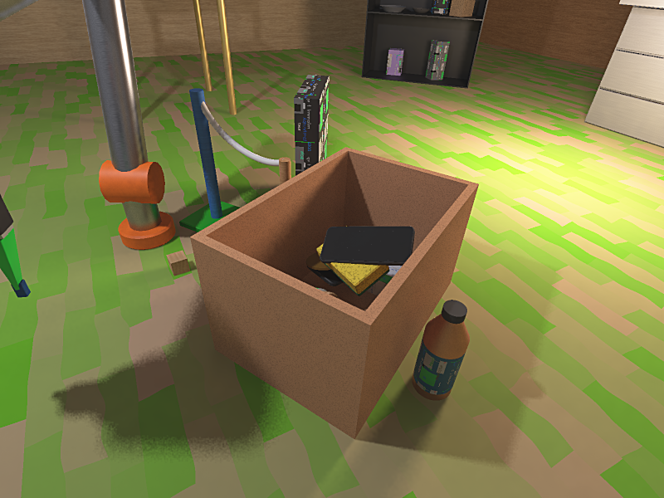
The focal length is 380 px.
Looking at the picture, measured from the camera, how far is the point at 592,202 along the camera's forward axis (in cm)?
106.9

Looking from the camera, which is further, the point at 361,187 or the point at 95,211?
the point at 95,211

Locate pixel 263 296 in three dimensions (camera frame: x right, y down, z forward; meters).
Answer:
(-0.082, 0.057, 0.461)

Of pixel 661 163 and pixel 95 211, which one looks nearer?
pixel 95 211

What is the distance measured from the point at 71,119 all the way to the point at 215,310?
1339mm

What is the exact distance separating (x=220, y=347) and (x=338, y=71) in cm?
205.9

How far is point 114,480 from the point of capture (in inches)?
18.08

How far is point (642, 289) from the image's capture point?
2.548 ft

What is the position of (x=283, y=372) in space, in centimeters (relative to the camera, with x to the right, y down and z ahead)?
(-6.7, 16.9, 52.7)

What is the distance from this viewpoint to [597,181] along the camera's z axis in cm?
117.9

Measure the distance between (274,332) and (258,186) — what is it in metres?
0.662

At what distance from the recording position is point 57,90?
175.5 centimetres

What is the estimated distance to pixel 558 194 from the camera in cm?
109.8

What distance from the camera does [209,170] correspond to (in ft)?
2.725

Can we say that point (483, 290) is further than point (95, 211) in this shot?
No

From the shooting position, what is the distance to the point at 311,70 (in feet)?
7.462

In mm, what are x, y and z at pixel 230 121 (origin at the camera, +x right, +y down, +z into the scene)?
(-395, -495, 1496)

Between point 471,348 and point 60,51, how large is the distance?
2.696m

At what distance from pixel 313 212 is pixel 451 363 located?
0.351 metres

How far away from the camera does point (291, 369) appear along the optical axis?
1.675ft

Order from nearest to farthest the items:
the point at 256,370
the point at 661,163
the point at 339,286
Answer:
the point at 256,370, the point at 339,286, the point at 661,163

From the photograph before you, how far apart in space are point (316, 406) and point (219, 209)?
1.765ft

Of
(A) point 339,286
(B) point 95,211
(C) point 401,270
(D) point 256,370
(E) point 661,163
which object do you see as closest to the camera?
(C) point 401,270
